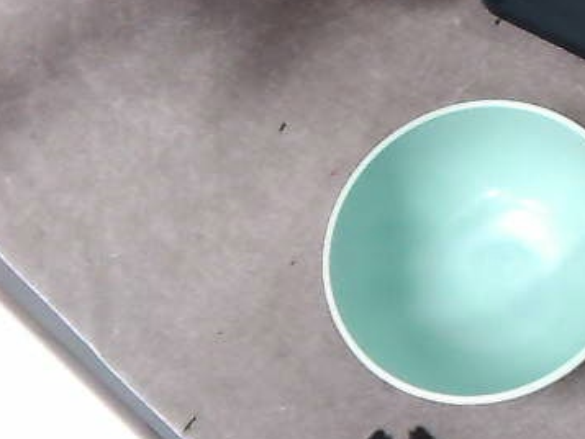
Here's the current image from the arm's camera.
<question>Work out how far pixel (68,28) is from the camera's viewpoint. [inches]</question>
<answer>19.8</answer>
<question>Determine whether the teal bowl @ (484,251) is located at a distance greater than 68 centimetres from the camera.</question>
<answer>no</answer>
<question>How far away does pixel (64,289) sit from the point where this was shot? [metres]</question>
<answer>0.426</answer>
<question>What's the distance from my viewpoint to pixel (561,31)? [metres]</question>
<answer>0.338</answer>
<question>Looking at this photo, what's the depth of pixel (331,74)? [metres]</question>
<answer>0.398</answer>
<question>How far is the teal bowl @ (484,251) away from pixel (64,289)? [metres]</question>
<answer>0.234</answer>
